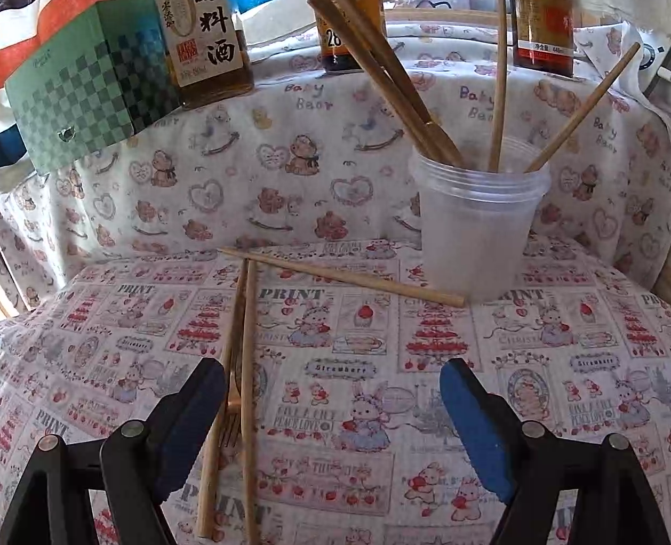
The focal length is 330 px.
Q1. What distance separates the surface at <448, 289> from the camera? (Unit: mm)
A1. 232 mm

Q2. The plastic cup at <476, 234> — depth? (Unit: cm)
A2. 18.9 cm

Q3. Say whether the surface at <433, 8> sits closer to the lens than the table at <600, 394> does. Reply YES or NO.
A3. NO

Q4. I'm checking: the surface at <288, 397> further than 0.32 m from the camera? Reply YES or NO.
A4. NO

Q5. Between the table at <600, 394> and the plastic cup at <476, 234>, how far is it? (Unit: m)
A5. 0.135 m

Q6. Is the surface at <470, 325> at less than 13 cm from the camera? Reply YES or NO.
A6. NO

